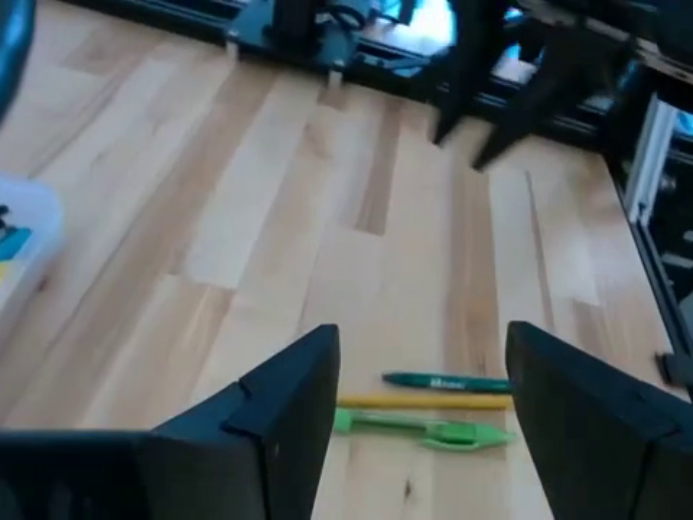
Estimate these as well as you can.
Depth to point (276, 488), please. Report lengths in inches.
2.6
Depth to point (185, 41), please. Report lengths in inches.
19.6
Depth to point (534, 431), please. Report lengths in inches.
3.5
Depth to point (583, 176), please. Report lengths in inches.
18.7
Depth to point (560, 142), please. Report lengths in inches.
20.3
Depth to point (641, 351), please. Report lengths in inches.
12.9
